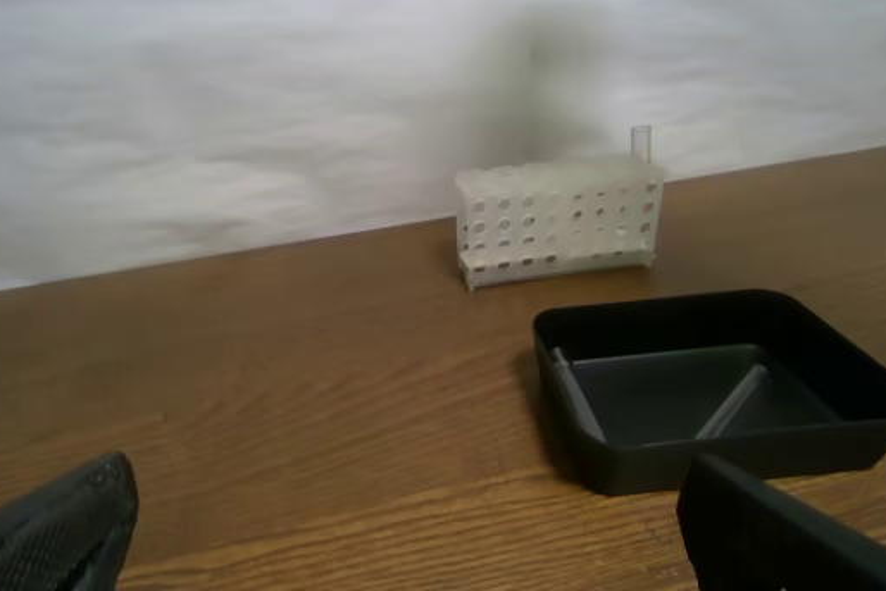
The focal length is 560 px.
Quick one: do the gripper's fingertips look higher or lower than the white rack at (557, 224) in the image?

The gripper's fingertips are lower in the image.

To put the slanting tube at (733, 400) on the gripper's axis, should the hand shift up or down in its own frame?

The gripper should go down.

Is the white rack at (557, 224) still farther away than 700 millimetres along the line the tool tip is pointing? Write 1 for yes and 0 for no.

0

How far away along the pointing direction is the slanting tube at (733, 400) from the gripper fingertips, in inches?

Around 8.9 inches to go.

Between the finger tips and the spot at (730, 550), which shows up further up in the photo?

In the photo, the finger tips appear further up.

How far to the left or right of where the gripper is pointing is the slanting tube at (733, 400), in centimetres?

Close to 20.8 centimetres right.

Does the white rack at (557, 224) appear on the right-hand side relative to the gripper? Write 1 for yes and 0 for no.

1

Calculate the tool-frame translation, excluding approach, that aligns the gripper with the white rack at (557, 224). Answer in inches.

Shift 4.9 inches right and 3.9 inches down.

